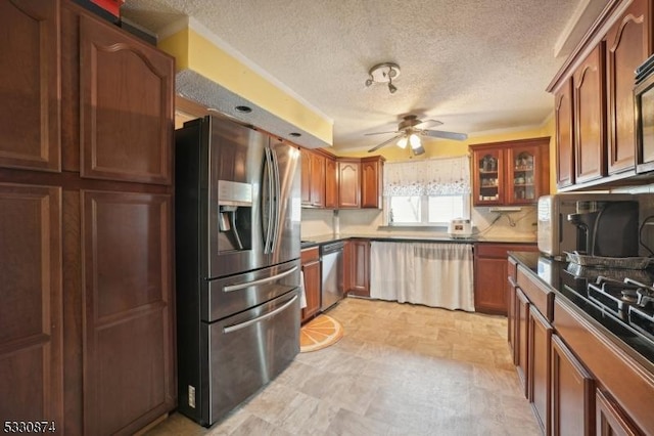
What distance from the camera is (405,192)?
4.47 m

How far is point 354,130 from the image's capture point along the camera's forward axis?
3859mm

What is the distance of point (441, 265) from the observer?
12.0 feet

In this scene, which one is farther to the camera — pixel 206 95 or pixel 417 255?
pixel 417 255

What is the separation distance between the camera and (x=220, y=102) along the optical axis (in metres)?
2.20

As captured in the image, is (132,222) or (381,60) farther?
(381,60)

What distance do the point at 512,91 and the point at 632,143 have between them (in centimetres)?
180

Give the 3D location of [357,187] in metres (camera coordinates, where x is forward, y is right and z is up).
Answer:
(4.48, 0.48, 0.48)

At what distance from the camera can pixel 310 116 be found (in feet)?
9.75

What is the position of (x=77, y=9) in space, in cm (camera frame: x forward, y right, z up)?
(125, -110, 92)

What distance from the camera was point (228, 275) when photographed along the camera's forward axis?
1.73m

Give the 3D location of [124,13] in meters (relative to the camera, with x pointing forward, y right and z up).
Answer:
(1.65, -1.19, 1.20)

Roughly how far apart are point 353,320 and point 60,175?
288cm

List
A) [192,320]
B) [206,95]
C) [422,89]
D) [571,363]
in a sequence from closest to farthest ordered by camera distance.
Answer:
[571,363] < [192,320] < [206,95] < [422,89]

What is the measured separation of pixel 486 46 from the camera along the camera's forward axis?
194cm

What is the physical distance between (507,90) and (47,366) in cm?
369

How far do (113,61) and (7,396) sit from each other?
4.90 ft

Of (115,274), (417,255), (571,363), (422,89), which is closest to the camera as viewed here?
(571,363)

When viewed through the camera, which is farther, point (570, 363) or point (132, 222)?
point (132, 222)

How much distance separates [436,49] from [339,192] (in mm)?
2706

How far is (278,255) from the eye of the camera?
2.15 metres

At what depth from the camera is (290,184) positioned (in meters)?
2.32

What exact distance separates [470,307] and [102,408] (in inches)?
142
